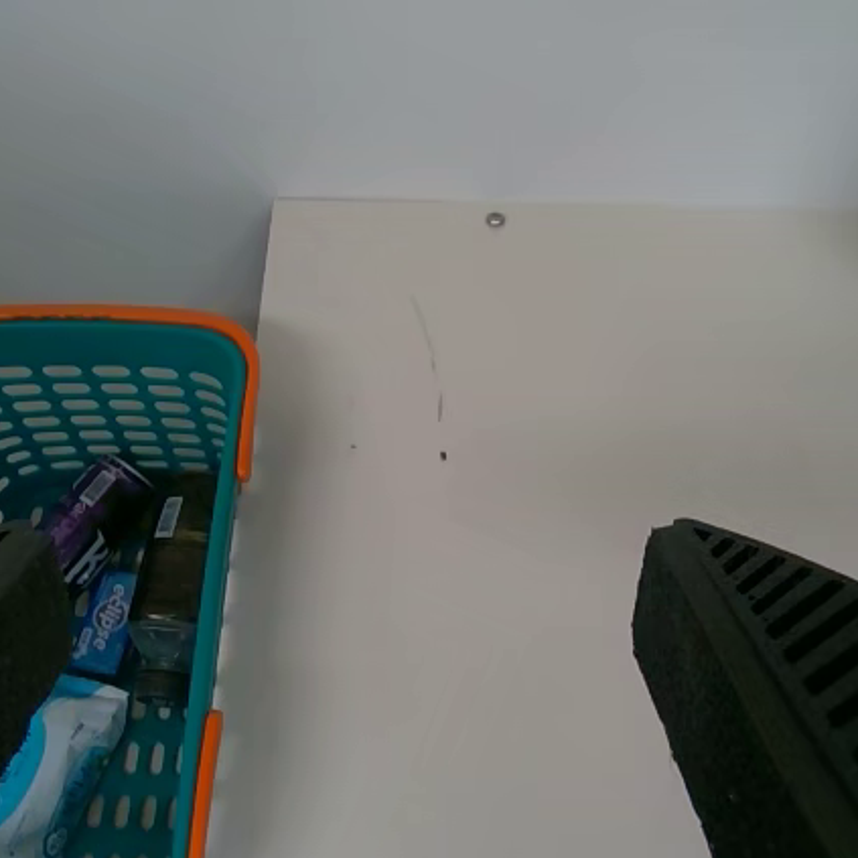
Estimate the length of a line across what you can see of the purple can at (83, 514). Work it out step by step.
Real span ~ 4.9 cm
Endpoints: (62, 499), (117, 540)
Span in the image = sqrt((117 - 62)**2 + (540 - 499)**2) = 69 px
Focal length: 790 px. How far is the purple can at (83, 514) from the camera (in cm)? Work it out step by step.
Depth = focal length * real span / span in the image = 790 * 4.9 / 69 = 56.1 cm
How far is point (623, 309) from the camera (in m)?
0.56
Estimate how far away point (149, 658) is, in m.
0.53
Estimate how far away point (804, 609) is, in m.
0.09
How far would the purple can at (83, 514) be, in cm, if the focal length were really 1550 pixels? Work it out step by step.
Depth = focal length * real span / span in the image = 1550 * 4.9 / 69 = 110.1 cm
